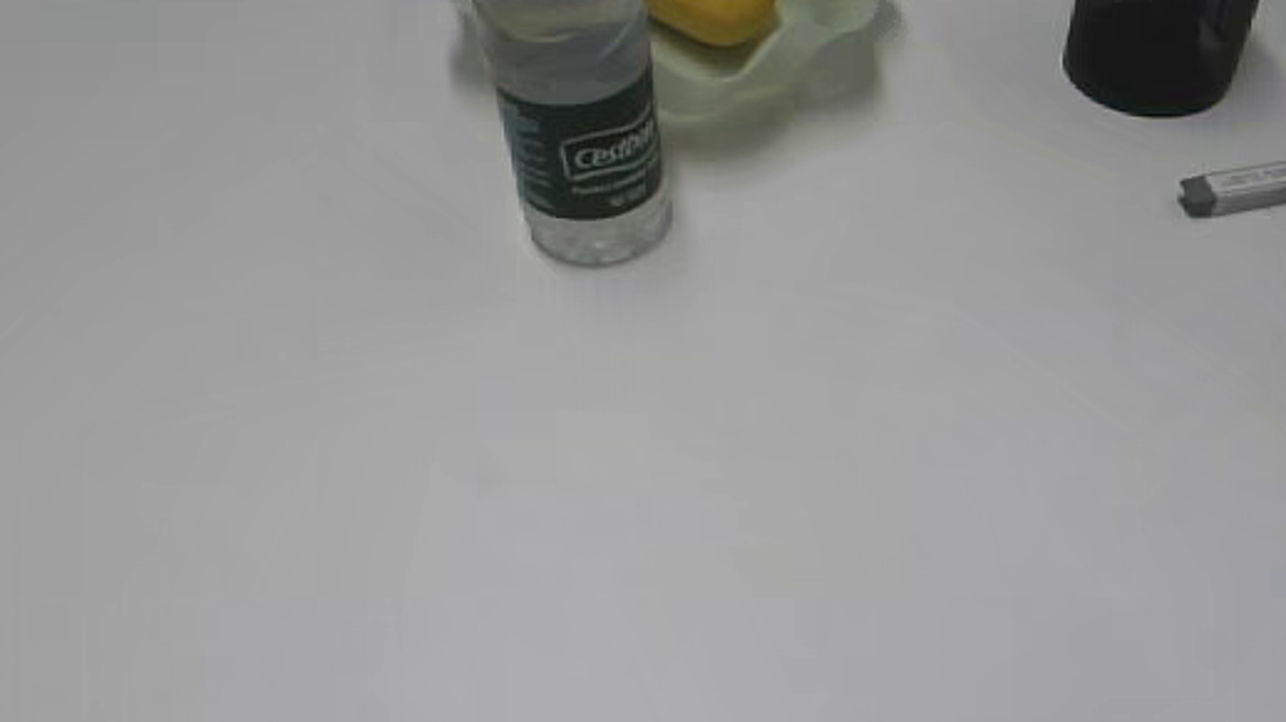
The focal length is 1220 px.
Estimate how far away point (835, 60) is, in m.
0.574
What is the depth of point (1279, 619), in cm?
39.7
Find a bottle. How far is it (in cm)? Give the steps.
Pixel: (564, 31)
Opposite edges: (503, 118), (651, 101)
Size in the image = sqrt((651 - 503)^2 + (118 - 101)^2) = 149 px
Physical size ≈ 5.4 cm
Depth = focal length * physical size / size in the image = 1220 * 5.4 / 149 = 44.2 cm
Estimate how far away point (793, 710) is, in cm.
37.6
